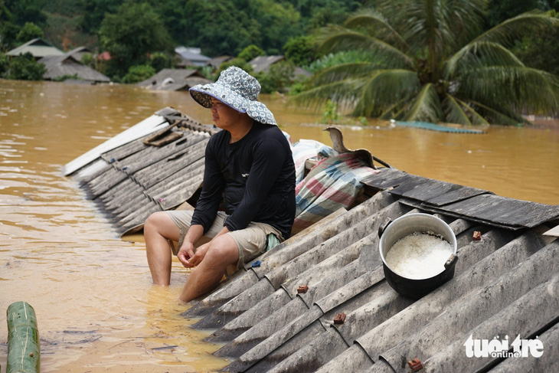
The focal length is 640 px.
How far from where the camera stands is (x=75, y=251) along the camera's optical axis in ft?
18.7

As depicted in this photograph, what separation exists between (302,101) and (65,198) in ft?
47.9

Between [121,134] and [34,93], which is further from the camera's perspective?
[34,93]

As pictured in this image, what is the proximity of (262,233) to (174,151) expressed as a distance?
169 inches

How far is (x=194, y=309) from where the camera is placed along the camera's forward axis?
400 cm

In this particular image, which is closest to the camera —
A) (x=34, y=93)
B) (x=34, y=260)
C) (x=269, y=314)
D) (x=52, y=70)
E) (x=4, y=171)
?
(x=269, y=314)

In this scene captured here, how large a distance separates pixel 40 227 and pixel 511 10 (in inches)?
957

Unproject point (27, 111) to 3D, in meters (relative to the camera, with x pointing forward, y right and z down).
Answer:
(20.23, -7.98, -2.37)

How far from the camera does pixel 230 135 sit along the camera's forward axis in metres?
4.31

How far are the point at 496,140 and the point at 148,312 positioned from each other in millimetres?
13948

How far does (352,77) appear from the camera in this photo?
73.9 feet

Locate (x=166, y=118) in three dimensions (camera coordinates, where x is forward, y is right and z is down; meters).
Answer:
(9.87, -1.74, -1.05)

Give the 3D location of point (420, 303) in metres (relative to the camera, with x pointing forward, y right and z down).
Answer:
(2.96, 0.65, 0.54)

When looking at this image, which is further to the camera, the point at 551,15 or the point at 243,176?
the point at 551,15

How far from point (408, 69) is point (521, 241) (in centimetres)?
2009

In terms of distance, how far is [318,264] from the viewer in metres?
3.76

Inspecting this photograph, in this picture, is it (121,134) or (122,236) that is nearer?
(122,236)

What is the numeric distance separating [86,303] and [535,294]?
2880 millimetres

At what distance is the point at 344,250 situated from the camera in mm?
3770

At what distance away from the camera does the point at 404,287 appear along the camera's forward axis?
302 centimetres

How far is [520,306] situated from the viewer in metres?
2.62

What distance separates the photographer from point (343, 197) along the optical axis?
4.51m

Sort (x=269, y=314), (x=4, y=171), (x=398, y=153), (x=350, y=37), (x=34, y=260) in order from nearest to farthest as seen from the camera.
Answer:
(x=269, y=314) < (x=34, y=260) < (x=4, y=171) < (x=398, y=153) < (x=350, y=37)
